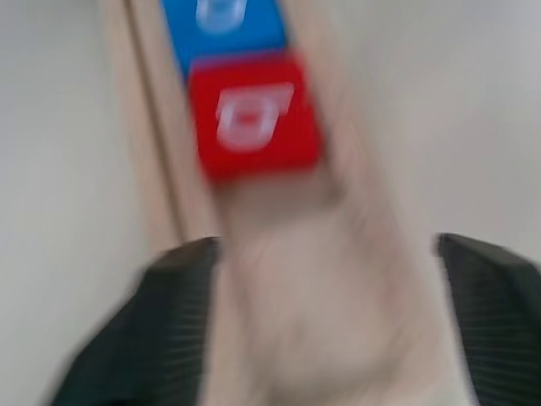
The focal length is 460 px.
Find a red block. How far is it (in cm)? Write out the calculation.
Location: (255, 117)
Opposite edges: (195, 125), (313, 108)
Apparent size = √((313 - 195)² + (125 - 108)²) = 119 px
Real size ≈ 3.1 cm
Depth = focal length · real size / apparent size = 460 · 3.1 / 119 = 12.0 cm
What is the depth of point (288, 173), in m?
0.124
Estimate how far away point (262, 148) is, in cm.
11.6
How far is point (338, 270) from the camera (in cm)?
11.8
